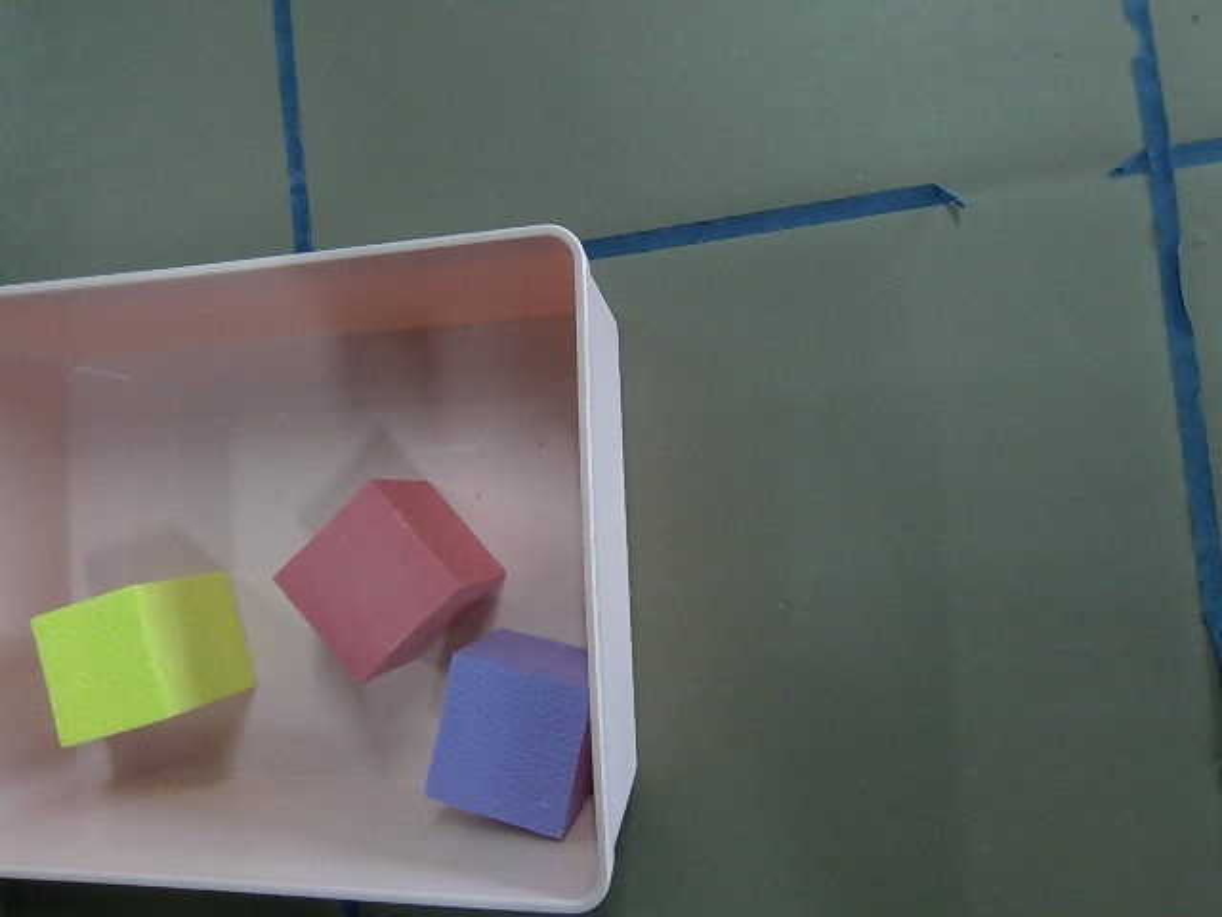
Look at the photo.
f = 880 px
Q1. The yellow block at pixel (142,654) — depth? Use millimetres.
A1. 391 mm

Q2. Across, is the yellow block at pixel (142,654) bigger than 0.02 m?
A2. Yes

